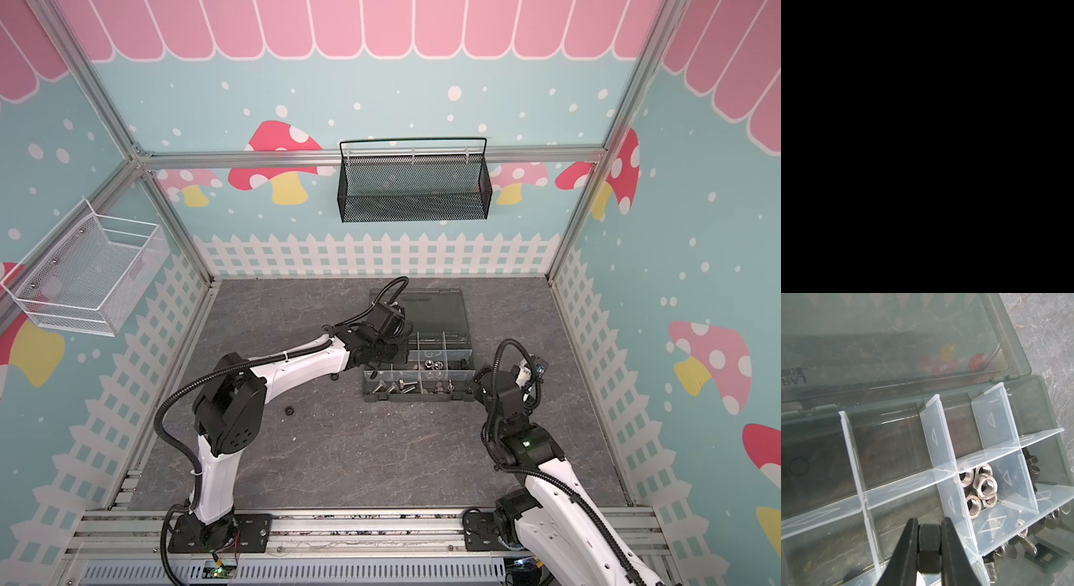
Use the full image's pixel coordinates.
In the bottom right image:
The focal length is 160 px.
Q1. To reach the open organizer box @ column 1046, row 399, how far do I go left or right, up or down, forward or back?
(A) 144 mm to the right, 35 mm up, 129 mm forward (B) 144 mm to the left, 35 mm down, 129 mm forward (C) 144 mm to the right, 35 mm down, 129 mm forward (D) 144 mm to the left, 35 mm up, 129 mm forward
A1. A

